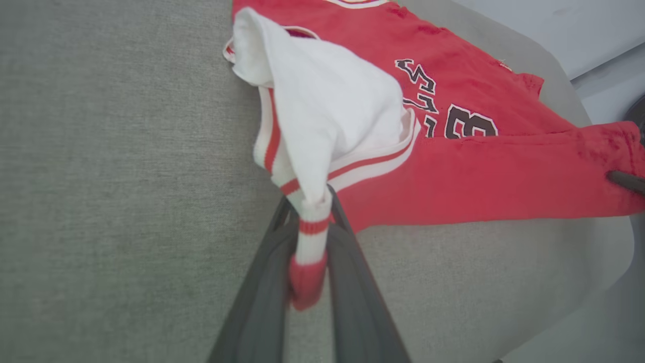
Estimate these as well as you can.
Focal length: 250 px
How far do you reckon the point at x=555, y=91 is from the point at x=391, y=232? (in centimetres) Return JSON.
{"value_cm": 45.9}
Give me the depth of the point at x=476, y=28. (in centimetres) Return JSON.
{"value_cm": 37.9}
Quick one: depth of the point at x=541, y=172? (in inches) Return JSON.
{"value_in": 10.5}
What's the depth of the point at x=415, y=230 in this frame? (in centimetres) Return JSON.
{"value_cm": 21.0}
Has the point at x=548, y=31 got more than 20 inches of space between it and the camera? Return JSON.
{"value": true}
